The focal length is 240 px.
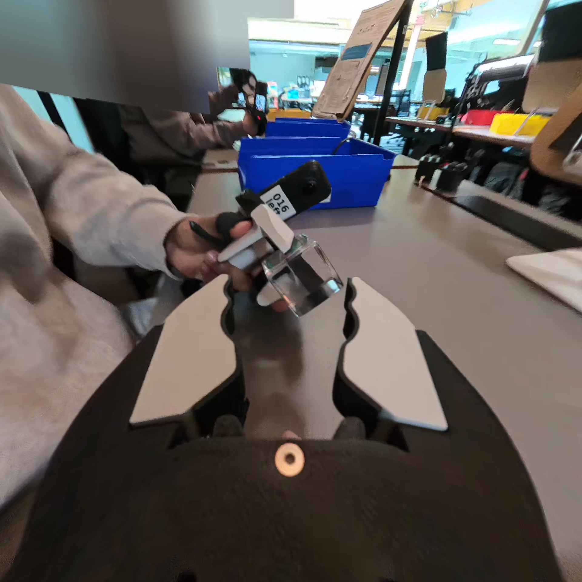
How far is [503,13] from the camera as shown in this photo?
194.09 inches

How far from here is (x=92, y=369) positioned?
0.756ft

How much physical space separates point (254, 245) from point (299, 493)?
8.36 inches

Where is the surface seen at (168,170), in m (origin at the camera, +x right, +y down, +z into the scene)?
(-0.476, -0.468, 0.946)

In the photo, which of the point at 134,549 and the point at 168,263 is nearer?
the point at 134,549

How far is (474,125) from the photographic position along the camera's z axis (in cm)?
207.6

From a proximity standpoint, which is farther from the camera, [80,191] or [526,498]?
[80,191]

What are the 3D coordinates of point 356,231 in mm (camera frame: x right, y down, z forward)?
(117, -106, 435)

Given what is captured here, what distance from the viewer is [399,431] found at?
61 mm

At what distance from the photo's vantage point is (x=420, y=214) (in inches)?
19.85

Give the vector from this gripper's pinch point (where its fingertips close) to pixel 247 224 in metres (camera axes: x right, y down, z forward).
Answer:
(-0.036, -0.049, 0.062)

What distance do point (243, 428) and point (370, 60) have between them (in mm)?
1351

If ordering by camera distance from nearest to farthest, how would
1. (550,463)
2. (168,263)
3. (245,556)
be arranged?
1. (245,556)
2. (550,463)
3. (168,263)

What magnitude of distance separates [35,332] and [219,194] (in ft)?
1.442

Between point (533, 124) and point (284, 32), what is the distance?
560.7 centimetres

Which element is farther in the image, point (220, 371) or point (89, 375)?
point (89, 375)

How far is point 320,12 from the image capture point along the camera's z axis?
479.4 centimetres

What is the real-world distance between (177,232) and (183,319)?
208 mm

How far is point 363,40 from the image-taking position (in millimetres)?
1048

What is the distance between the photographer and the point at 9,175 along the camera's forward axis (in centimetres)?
23.1

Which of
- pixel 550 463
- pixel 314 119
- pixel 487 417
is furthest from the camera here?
pixel 314 119

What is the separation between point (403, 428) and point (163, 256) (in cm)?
28.0

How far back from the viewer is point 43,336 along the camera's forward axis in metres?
0.218

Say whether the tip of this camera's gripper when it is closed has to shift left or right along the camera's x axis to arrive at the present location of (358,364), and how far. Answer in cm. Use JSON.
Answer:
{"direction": "right", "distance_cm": 2.2}

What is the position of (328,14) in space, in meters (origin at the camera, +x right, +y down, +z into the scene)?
(0.731, -5.453, 4.808)

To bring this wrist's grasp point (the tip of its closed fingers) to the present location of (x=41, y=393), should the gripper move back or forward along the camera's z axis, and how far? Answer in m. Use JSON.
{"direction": "forward", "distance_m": 0.039}

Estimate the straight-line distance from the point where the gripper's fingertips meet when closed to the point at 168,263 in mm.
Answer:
199
